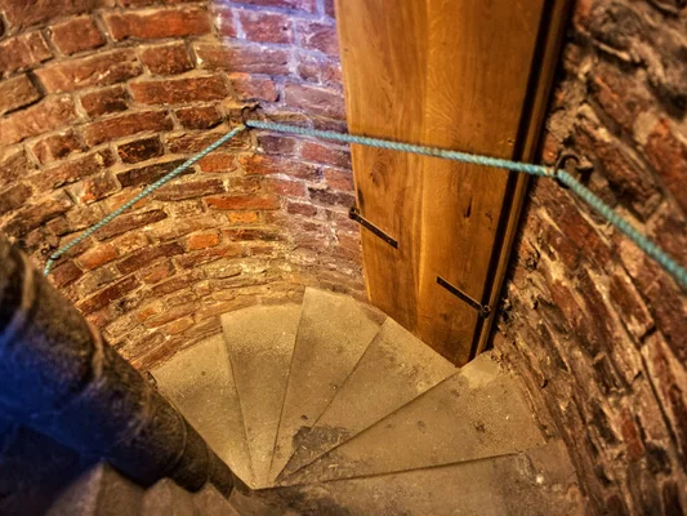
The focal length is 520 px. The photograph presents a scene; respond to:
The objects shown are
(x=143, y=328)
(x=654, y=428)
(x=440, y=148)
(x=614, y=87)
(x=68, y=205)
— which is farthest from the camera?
(x=143, y=328)

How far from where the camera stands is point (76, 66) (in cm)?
150

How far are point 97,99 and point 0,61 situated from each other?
26 cm

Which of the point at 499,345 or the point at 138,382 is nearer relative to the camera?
the point at 138,382

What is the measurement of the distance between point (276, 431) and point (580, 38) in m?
1.83

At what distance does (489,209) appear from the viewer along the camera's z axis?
1.34 m

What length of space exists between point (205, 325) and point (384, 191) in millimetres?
1349

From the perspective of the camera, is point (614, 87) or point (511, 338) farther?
point (511, 338)

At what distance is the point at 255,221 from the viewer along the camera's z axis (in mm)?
2159

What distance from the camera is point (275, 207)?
2088mm

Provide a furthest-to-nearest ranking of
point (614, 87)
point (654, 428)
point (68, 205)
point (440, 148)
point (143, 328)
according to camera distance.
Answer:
point (143, 328) → point (68, 205) → point (440, 148) → point (654, 428) → point (614, 87)

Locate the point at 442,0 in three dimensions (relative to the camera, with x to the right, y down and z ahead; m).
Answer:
(0.20, -0.53, 1.06)

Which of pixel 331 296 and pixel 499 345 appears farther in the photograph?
pixel 331 296

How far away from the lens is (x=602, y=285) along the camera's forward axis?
115cm

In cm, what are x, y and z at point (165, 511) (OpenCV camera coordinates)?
(-39, 56, 114)

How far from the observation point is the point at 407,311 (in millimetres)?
2057

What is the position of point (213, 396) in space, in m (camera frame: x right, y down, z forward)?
(-0.60, 0.64, 2.38)

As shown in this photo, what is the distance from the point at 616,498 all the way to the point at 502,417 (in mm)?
512

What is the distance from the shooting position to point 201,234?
7.07ft

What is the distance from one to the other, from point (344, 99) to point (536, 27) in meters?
0.64

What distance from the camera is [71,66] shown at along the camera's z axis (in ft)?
4.89

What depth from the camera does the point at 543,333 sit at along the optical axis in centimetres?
154

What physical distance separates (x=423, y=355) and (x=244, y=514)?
934 millimetres
